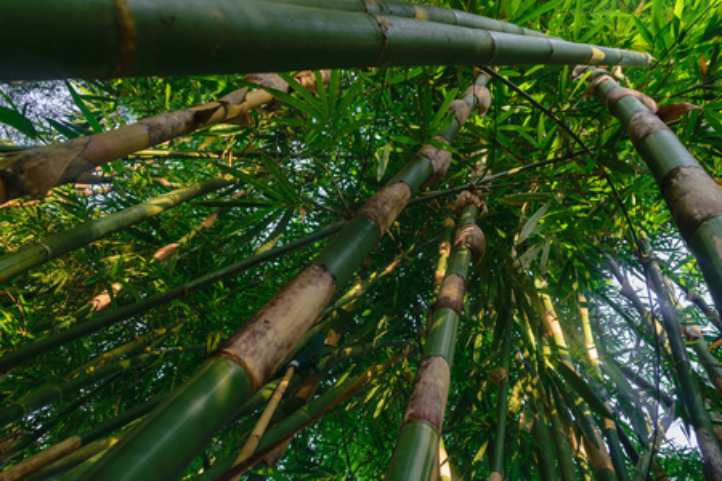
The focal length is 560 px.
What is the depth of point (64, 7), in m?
0.623
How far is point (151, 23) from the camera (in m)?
0.666
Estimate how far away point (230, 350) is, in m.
0.804
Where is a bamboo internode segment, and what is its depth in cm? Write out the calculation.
Position in the image: (279, 324)
Endpoints: (241, 366), (328, 270)
Apparent span = sqrt((328 - 241)^2 + (366 - 270)^2) = 130 px
True span: about 20.0 cm
Depth = focal length * true span / apparent span = 560 * 20.0 / 130 = 86.2 cm
